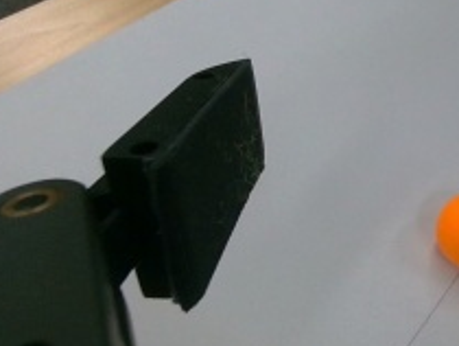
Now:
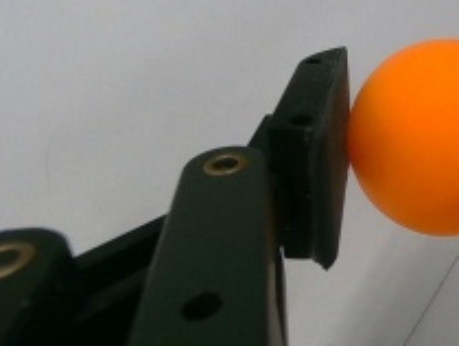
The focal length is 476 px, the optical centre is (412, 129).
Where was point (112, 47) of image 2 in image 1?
hidden
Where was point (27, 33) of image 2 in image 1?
hidden
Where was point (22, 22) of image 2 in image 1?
hidden
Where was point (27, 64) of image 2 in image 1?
hidden
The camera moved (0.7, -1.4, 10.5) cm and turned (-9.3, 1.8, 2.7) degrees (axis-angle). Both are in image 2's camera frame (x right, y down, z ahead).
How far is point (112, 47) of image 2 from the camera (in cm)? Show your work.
Match in image 1: hidden, so can't triangulate
Depth ≈ 19.4 cm
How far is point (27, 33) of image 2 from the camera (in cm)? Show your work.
Match in image 1: hidden, so can't triangulate
Depth ≈ 19.4 cm
